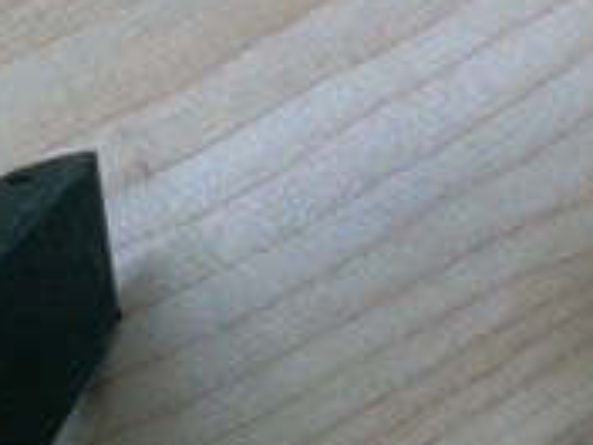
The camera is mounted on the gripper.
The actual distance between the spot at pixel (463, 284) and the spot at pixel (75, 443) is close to 2.2 in.
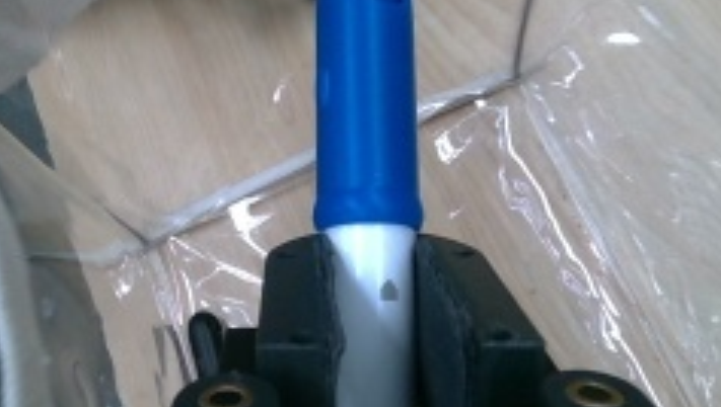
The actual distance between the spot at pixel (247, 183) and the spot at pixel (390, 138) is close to 8.6 in.
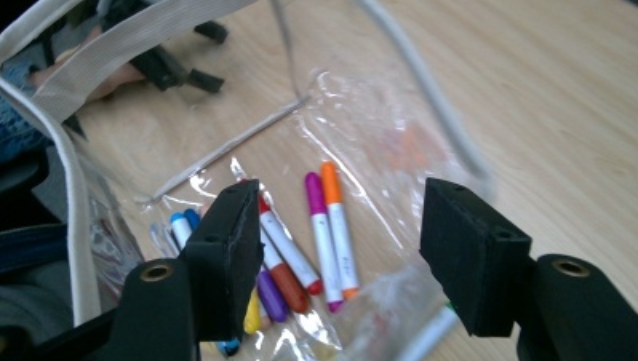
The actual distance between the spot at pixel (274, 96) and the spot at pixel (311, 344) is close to 10.6 in.
